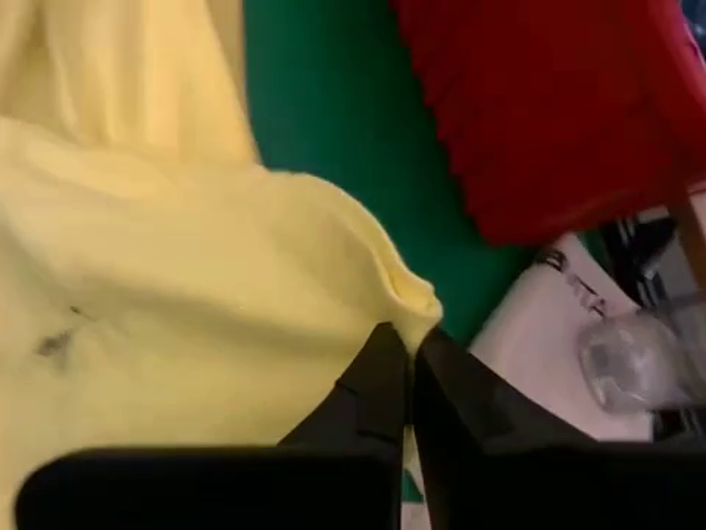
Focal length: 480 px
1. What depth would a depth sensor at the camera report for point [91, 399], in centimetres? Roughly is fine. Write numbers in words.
Twenty centimetres
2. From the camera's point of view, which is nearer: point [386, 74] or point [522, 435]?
Point [522, 435]
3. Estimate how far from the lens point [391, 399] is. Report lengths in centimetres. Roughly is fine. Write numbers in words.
Seven centimetres
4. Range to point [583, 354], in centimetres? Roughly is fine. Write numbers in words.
Thirty-seven centimetres
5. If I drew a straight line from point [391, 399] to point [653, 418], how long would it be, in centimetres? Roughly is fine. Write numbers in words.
Forty-two centimetres
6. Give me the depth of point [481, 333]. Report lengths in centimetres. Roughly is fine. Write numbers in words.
Thirty-five centimetres
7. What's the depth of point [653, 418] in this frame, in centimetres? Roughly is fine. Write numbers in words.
Thirty-nine centimetres
